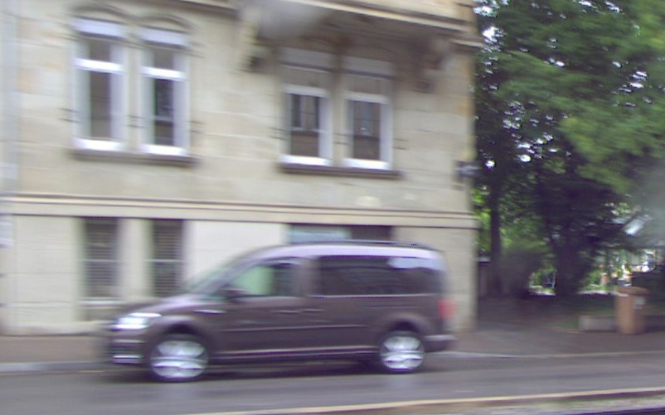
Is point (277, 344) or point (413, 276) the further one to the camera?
point (413, 276)

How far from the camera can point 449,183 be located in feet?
56.4

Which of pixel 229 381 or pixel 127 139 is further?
pixel 127 139

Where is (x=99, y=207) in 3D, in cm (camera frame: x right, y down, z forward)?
(-379, 4, 1508)

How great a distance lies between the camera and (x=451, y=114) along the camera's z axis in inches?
683

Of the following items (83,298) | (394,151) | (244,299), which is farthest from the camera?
(394,151)

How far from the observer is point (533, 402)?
7888 millimetres

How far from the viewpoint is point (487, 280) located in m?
32.6

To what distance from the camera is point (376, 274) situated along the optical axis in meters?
11.8

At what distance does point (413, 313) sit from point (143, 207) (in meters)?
5.72

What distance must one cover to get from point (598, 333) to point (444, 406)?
1034cm

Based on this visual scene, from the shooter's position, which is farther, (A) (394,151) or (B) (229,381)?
(A) (394,151)

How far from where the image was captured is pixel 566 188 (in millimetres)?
22721

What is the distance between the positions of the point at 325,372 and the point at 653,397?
4634 millimetres

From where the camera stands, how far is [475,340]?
15.4m

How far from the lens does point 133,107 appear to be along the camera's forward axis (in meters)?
15.5

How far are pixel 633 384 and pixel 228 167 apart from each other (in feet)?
30.7

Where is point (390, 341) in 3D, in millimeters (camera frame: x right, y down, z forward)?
(829, 1846, 11711)

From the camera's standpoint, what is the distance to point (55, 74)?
49.5ft

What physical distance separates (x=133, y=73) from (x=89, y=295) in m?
3.77

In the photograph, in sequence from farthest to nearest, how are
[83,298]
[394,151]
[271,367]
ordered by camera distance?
[394,151], [83,298], [271,367]

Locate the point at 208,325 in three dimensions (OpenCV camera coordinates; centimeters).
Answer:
(-154, 148, 1103)

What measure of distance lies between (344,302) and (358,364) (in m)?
1.48
